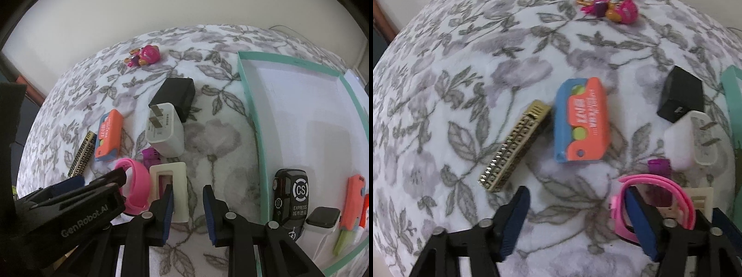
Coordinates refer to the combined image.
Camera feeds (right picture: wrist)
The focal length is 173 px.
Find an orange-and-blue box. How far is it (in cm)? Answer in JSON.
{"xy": [581, 124], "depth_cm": 12.8}
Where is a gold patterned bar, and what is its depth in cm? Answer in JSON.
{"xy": [515, 145], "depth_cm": 12.5}
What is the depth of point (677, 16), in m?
0.205
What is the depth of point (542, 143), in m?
0.145
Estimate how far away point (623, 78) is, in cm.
16.4
